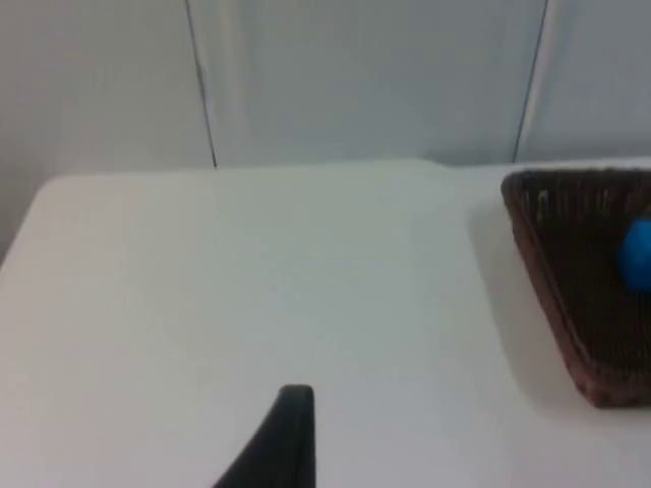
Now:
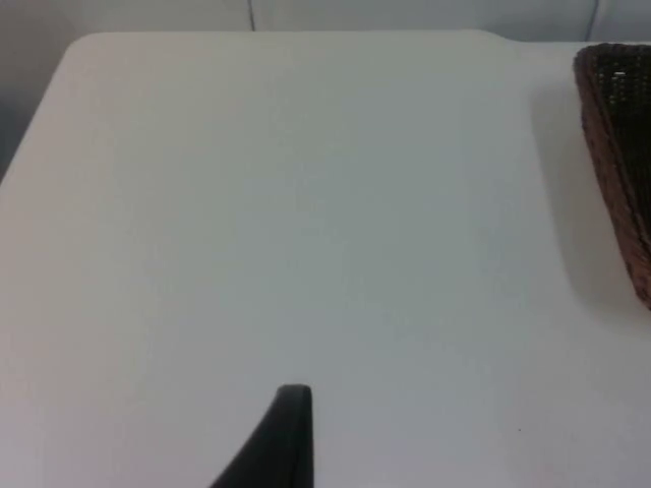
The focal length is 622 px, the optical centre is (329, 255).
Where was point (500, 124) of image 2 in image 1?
[443, 241]
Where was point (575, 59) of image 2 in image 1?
[502, 183]
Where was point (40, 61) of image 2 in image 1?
[12, 202]
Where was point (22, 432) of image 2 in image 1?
out of view
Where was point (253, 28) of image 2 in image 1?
[215, 165]
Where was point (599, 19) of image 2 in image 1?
[521, 145]
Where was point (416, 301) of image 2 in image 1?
[380, 410]
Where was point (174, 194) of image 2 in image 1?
[146, 322]
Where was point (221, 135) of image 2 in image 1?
[189, 264]
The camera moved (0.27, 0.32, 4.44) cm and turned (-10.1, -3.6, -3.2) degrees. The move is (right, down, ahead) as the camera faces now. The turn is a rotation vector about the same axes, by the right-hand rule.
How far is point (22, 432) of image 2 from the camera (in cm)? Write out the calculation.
In image 1: out of view, so can't triangulate
Depth ≈ 41.7 cm
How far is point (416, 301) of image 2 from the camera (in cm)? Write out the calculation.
In image 1: (380, 410)
Lens distortion: small
Corrected for the turn = (380, 410) rotated by (10.1, 3.6, 3.2) degrees = (412, 302)
Shift in x = 412 − 416 = -4 px, too small to triangulate
Depth ≈ 48.6 cm
